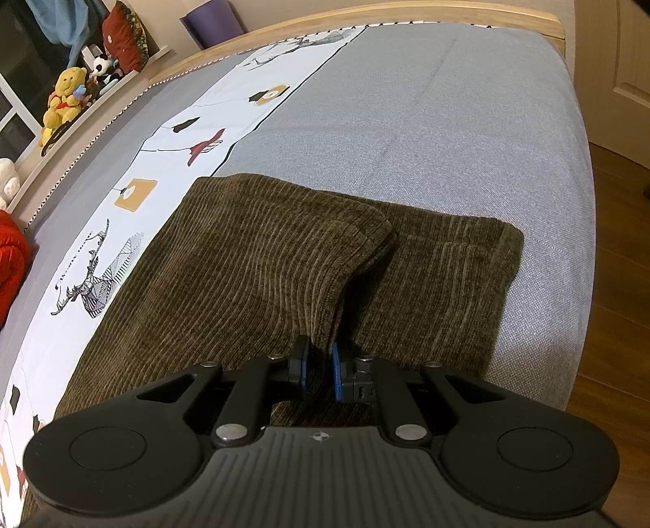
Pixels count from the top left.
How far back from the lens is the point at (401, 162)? roughly 233 millimetres
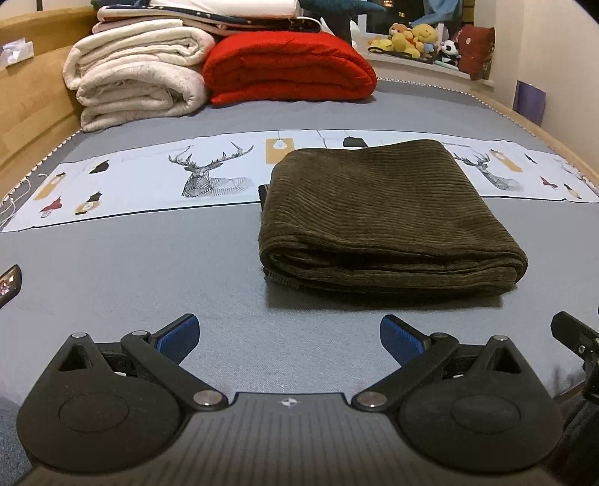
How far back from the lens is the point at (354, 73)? roughly 784 millimetres
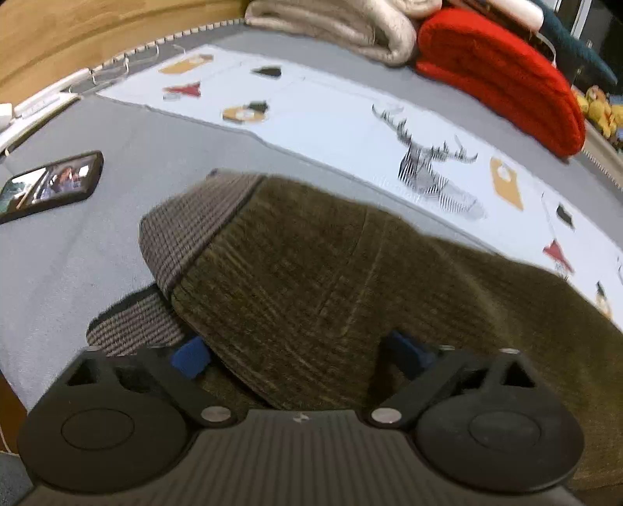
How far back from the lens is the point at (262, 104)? roughly 370 millimetres
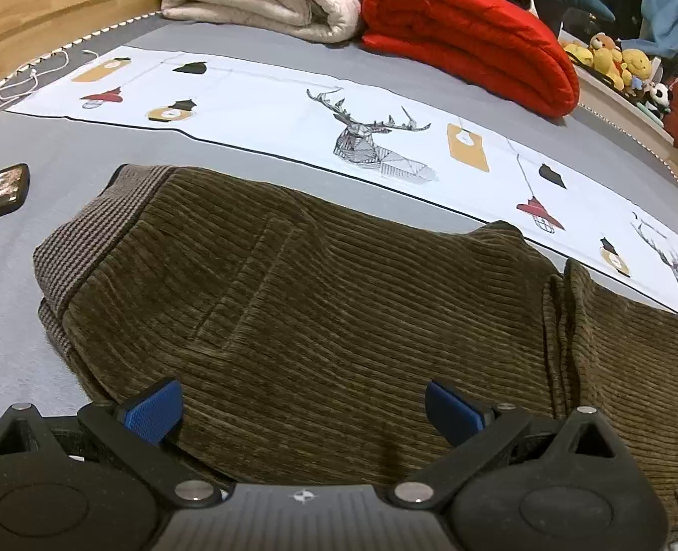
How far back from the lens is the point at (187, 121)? roughly 398 millimetres
